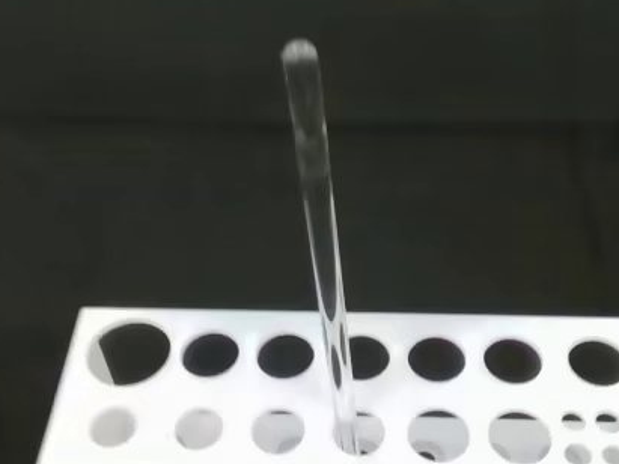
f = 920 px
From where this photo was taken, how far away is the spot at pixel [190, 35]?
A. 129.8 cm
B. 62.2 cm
B. 62.2 cm
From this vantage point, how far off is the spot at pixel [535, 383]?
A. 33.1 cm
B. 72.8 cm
A. 33.1 cm
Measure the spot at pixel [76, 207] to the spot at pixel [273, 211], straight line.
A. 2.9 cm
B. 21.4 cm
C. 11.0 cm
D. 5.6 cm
C. 11.0 cm
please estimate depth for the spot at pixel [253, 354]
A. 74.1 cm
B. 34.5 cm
B. 34.5 cm
